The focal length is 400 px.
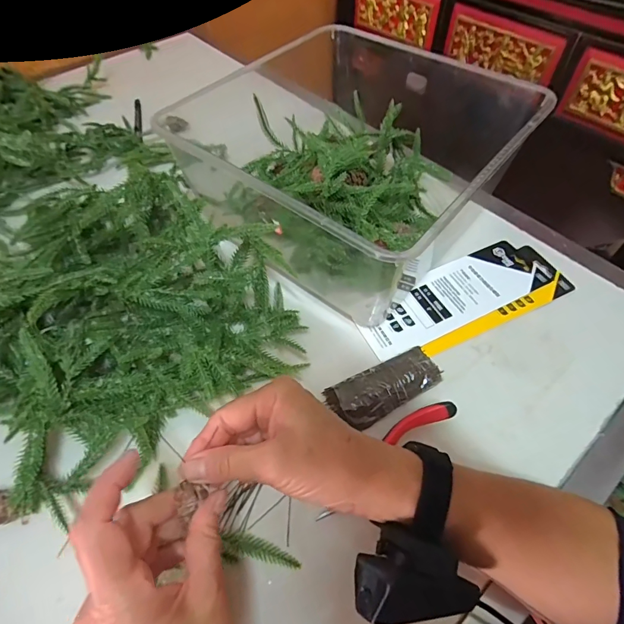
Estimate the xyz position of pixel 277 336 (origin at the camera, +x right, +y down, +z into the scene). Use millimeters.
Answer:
(-33, 23, 376)

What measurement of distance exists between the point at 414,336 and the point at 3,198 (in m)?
0.55

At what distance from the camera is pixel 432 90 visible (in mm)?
477

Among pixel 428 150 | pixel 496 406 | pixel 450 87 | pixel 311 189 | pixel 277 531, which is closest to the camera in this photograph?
pixel 277 531

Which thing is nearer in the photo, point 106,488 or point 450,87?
point 106,488

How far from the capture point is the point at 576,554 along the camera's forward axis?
237 millimetres

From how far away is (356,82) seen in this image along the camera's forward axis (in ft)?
1.72

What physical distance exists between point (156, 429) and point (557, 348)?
1.293ft

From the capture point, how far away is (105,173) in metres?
0.57

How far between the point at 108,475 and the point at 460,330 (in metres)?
0.34

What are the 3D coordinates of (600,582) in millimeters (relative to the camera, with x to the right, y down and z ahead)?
(172, 161, 235)

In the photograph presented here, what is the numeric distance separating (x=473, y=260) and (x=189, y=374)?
1.107 feet

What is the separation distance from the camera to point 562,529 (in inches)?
9.65

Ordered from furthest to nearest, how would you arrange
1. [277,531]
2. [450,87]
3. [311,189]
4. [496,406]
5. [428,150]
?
[428,150] > [450,87] > [311,189] > [496,406] > [277,531]

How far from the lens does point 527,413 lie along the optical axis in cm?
36.0

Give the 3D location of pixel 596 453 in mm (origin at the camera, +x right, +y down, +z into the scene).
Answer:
(241, 120, 336)

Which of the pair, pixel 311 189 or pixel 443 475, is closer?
pixel 443 475

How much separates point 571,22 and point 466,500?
0.83 m

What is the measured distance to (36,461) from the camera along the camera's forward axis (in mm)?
312

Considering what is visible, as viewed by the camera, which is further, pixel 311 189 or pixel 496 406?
pixel 311 189

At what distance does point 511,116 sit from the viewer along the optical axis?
0.43m

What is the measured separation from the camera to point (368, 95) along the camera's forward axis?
526mm

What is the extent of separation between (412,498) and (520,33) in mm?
904
